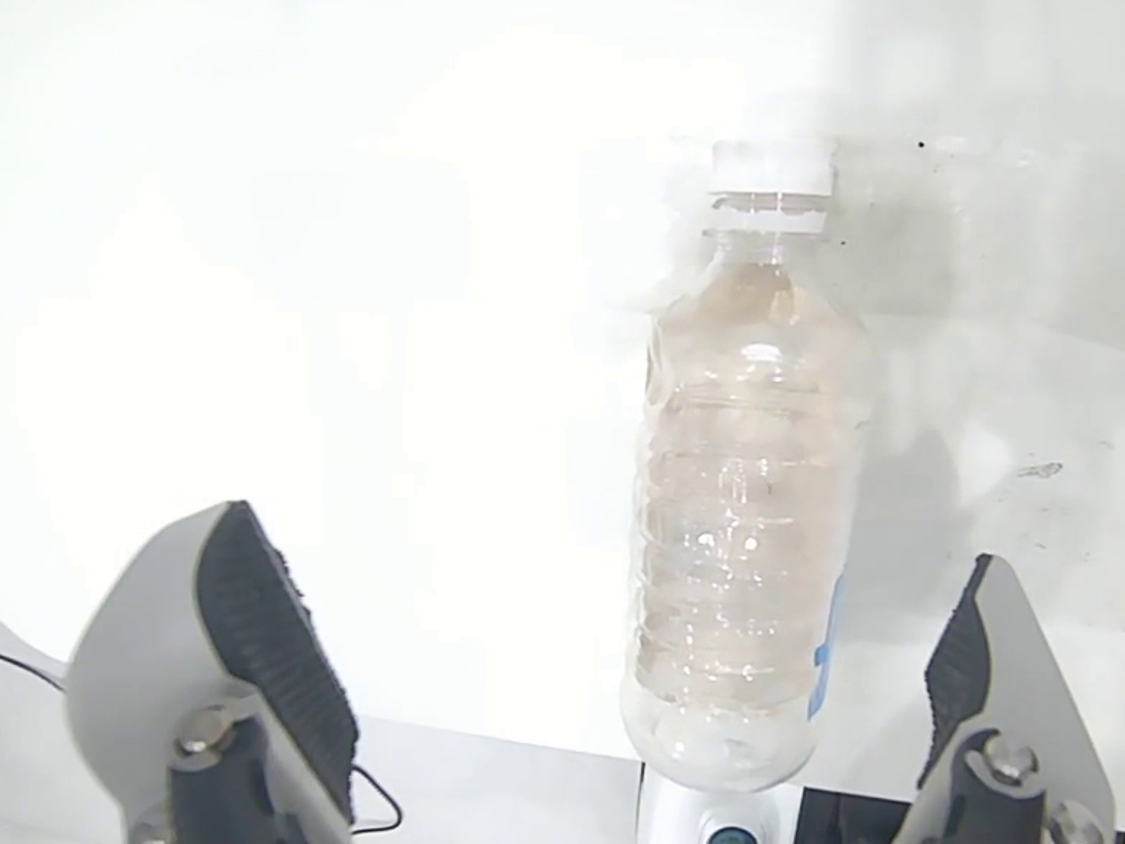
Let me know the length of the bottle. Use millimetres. 172 mm
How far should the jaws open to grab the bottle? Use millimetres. 61 mm
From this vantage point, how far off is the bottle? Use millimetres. 177 mm
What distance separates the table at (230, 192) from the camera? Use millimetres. 216 mm
